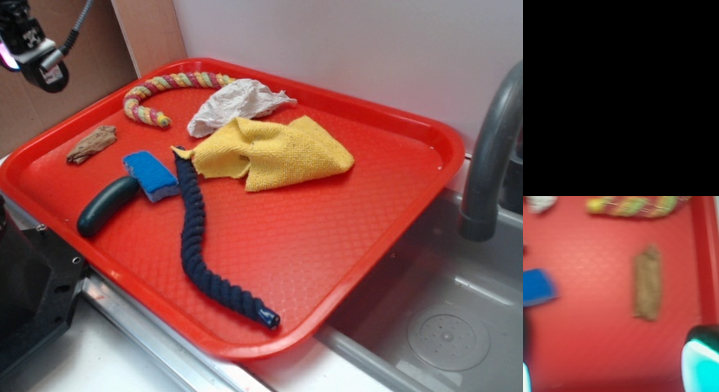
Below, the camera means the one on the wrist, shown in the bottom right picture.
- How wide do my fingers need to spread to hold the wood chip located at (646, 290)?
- 2.5 centimetres
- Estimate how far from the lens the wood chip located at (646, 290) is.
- 18.3 centimetres
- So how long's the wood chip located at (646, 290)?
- 6.7 centimetres
